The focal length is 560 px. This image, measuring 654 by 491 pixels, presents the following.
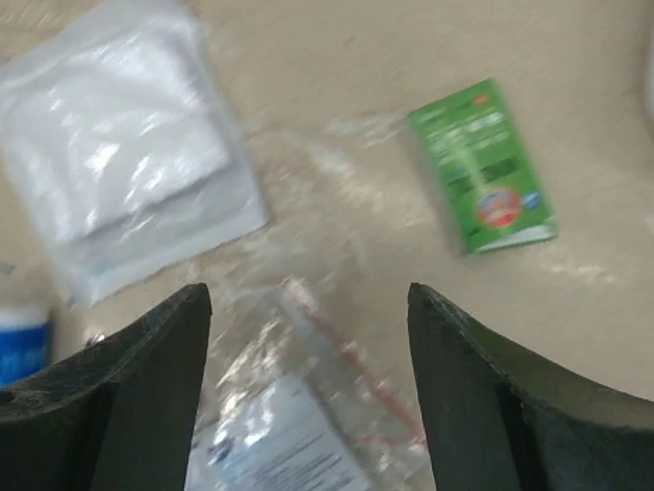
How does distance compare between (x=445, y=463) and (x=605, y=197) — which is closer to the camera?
(x=445, y=463)

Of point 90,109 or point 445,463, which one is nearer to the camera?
point 445,463

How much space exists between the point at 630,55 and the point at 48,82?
23.2cm

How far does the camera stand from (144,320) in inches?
4.49

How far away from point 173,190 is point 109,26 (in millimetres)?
76

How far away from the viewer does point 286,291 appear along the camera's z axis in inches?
8.75

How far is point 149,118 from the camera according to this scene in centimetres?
20.8

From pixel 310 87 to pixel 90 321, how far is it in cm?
13.1

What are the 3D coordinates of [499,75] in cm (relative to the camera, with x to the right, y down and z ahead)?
(6.9, -6.8, 22.0)

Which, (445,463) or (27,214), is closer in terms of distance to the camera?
(445,463)

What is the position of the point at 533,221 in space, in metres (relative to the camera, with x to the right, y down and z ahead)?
(0.075, -0.009, 0.202)

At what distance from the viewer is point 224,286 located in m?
0.223

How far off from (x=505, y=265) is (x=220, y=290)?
114 mm

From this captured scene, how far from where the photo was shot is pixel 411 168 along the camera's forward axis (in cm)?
22.1

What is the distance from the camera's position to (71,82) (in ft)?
0.703

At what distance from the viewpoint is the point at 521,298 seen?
0.715ft

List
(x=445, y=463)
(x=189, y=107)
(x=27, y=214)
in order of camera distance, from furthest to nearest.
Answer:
1. (x=27, y=214)
2. (x=189, y=107)
3. (x=445, y=463)

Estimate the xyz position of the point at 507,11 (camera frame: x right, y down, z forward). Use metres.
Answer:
(0.072, -0.094, 0.220)

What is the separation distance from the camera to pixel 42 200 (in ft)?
0.707

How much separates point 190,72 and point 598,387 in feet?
0.599

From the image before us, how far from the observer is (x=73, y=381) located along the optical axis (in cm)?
8.1

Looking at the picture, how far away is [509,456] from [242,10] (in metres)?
0.205

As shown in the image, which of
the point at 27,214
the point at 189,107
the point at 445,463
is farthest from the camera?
the point at 27,214
